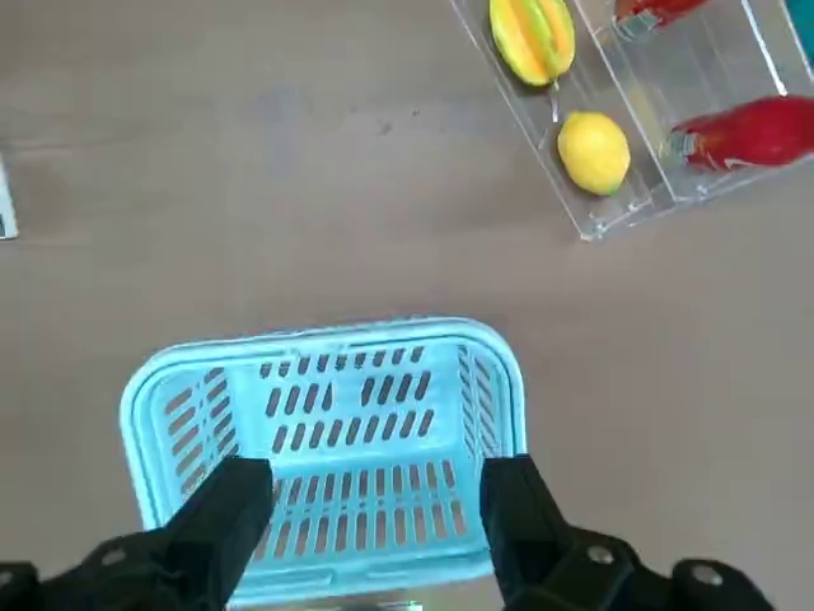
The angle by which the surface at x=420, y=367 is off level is 1°.
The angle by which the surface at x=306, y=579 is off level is 71°.
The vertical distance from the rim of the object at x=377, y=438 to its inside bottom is 0.179 m.
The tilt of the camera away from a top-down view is 11°.
